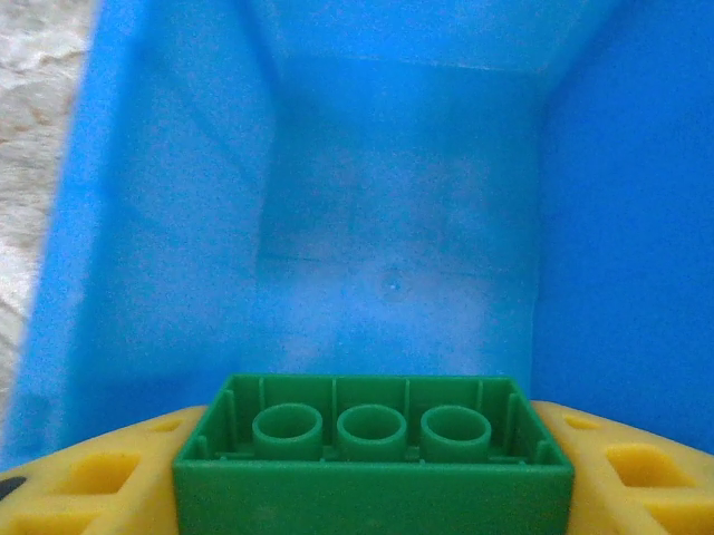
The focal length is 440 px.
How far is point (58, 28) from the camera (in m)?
0.224
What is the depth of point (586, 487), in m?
0.066
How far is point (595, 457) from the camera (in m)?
0.067
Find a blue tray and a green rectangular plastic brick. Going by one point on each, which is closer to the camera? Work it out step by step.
Blue tray: pixel (310, 186), depth ≈ 20.2 cm
Green rectangular plastic brick: pixel (291, 454), depth ≈ 7.3 cm
Compare the depths: 7.3 < 20.2
Answer: green rectangular plastic brick
